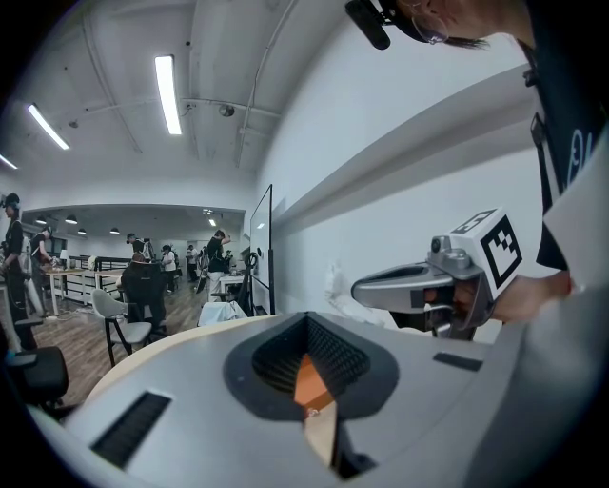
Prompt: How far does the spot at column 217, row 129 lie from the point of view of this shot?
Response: 186.7 centimetres

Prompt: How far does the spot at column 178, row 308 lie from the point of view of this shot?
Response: 237.2 centimetres

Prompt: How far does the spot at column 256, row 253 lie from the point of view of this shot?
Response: 163.2 centimetres

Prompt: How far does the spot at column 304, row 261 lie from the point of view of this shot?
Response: 125.6 centimetres

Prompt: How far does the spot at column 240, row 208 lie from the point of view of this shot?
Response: 286.5 centimetres

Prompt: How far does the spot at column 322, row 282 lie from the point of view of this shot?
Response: 101.2 centimetres

